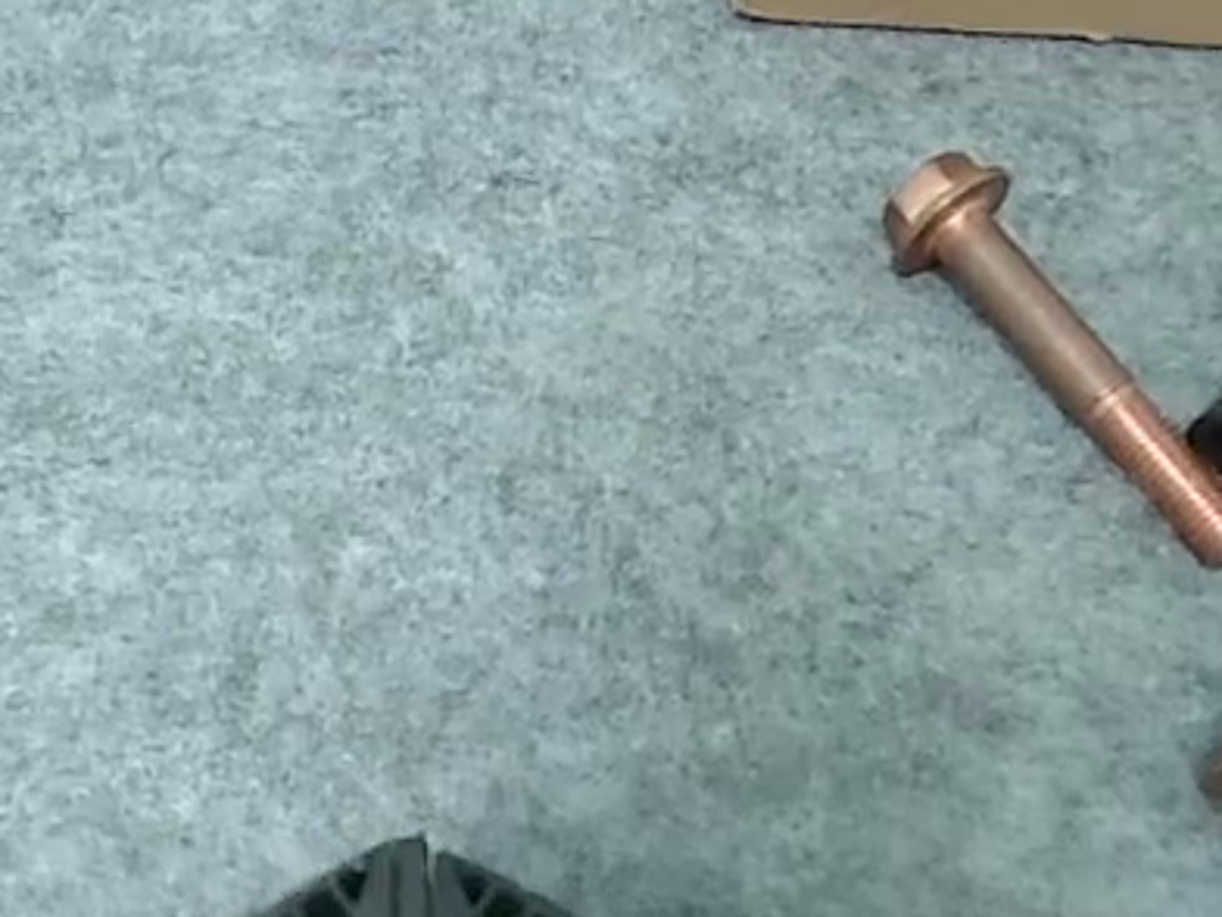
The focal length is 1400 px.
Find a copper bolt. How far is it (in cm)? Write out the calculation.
Position in the image: (939, 219)
Opposite edges: (908, 179), (1217, 478)
Span in the image = sqrt((1217 - 908)^2 + (478 - 179)^2) = 430 px
True span: about 6.4 cm
Depth = focal length * true span / span in the image = 1400 * 6.4 / 430 = 20.8 cm
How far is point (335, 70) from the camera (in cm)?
23.7
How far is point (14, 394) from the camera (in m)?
0.202
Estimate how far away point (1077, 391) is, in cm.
20.9
